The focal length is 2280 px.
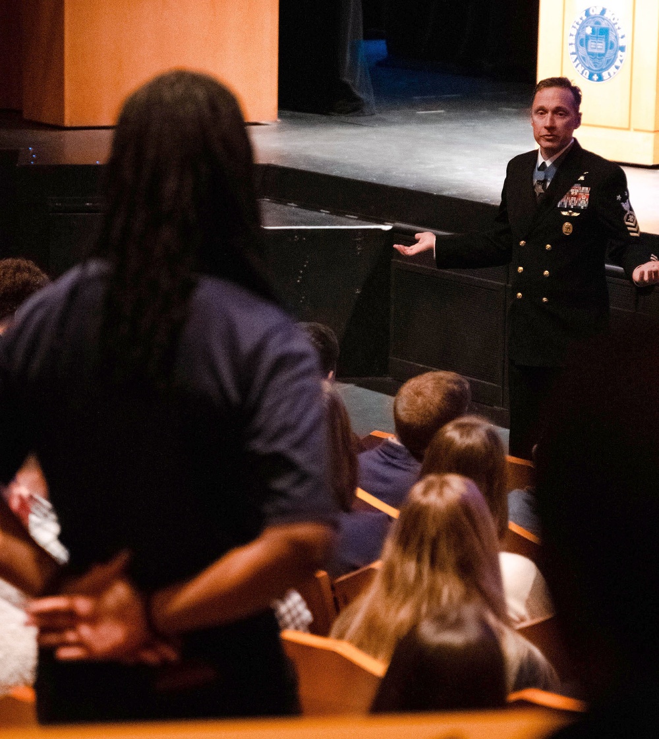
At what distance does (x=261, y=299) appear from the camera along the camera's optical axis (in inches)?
88.0

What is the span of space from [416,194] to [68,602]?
27.3ft

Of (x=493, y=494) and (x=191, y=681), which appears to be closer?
(x=191, y=681)

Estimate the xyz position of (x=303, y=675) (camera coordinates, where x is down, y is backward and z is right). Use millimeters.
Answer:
(481, -3582, -41)

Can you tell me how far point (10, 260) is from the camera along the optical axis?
597 cm

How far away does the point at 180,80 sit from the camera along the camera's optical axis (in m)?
2.24

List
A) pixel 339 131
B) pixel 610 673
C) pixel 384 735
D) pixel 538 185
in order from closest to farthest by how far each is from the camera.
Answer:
pixel 610 673, pixel 384 735, pixel 538 185, pixel 339 131

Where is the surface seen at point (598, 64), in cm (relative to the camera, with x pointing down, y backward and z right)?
(-166, -1234, 146)

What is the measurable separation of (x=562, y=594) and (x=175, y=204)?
1192 millimetres

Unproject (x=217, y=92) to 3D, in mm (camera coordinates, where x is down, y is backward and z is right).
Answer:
(-271, -2229, -110)

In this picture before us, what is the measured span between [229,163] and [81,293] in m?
0.19

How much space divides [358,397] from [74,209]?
160 centimetres

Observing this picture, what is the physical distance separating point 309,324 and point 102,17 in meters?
7.98

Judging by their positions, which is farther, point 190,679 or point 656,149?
point 656,149

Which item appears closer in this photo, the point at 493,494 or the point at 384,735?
the point at 384,735

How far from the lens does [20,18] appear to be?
1644 cm

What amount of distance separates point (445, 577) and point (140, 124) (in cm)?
145

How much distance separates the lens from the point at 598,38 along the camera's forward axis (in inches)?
479

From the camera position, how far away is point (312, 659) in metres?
3.54

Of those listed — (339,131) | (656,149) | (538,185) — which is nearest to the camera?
(538,185)

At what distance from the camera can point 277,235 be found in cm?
1019

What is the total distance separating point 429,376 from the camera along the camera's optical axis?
237 inches

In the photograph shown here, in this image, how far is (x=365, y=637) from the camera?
3.70 metres
